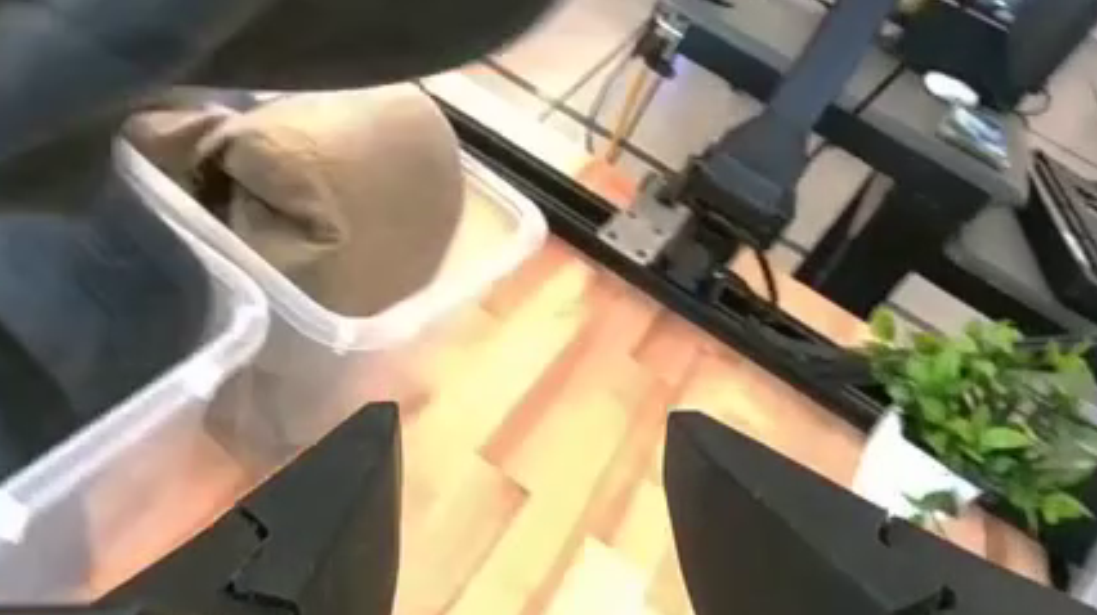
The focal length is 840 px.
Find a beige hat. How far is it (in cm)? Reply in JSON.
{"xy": [325, 171], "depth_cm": 44.8}
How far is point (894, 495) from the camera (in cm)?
62.9
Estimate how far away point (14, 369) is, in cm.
36.1
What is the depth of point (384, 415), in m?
0.10
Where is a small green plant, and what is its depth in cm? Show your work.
Position in the image: (984, 392)
Opposite edges: (965, 478), (1012, 328)
Size in pixels = √((1012 − 965)² + (478 − 328)²) = 157 px
Actual size ≈ 11.2 cm
Depth = focal length × actual size / size in pixels = 840 × 11.2 / 157 = 59.9 cm
